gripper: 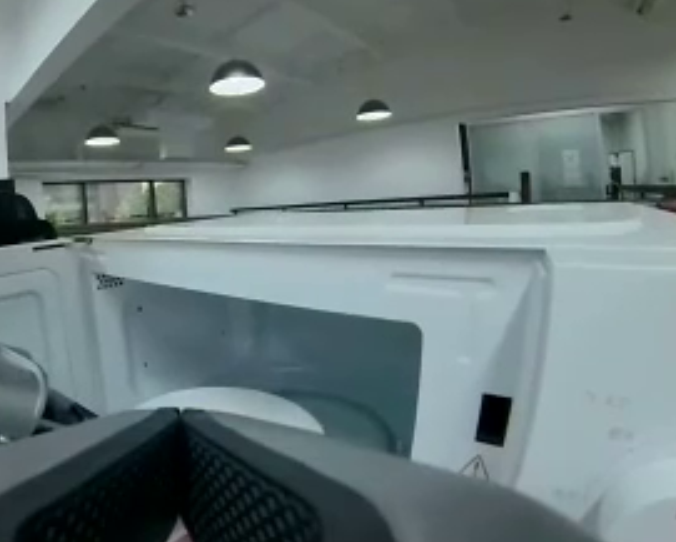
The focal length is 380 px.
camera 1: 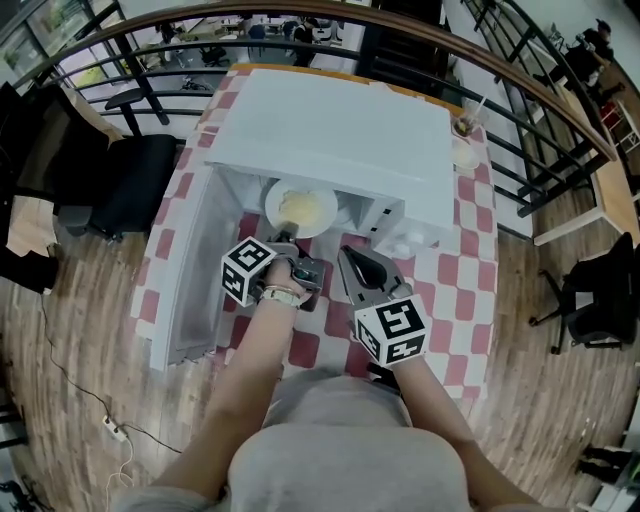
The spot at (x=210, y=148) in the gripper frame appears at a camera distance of 622 cm.
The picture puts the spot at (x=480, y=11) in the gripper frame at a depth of 462 cm.
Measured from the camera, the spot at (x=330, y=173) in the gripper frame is 659 cm away.
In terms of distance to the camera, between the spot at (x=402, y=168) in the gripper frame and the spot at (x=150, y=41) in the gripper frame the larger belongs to the spot at (x=402, y=168) in the gripper frame.
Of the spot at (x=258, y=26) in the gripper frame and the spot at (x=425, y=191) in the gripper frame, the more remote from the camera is the spot at (x=425, y=191) in the gripper frame.
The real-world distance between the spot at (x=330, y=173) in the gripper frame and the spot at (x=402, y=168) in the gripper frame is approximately 122 cm.
